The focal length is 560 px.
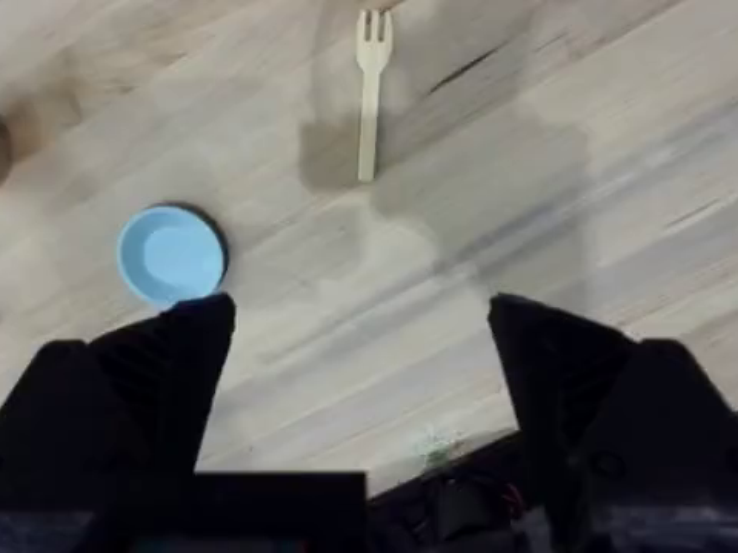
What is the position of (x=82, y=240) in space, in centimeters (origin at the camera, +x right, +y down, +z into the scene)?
(-21.7, -2.7, 42.1)

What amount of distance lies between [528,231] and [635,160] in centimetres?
8.8

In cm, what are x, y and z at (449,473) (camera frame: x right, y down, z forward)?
(6.7, 16.5, 47.3)

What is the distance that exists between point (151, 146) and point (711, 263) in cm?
41.9

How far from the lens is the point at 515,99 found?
0.386 m

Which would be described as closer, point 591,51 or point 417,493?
point 591,51

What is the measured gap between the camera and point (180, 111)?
390mm

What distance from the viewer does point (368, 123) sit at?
391mm

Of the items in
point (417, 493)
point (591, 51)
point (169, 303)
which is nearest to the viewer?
point (591, 51)

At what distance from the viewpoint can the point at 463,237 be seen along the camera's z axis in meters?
0.418

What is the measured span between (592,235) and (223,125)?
27.9cm

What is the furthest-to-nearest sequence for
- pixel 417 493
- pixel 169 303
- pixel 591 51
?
pixel 417 493 > pixel 169 303 > pixel 591 51

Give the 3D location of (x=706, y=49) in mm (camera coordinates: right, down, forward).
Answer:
(224, -151, 375)

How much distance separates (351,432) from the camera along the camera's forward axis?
18.68 inches

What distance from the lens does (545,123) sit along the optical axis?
392 millimetres

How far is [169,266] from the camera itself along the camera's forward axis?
16.66 inches

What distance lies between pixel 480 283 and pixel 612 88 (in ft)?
0.534

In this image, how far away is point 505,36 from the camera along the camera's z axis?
37.4 centimetres

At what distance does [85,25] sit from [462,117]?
26.3 centimetres

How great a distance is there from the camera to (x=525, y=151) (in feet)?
1.306

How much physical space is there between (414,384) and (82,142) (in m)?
0.311

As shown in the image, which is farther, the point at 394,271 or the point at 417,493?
the point at 417,493
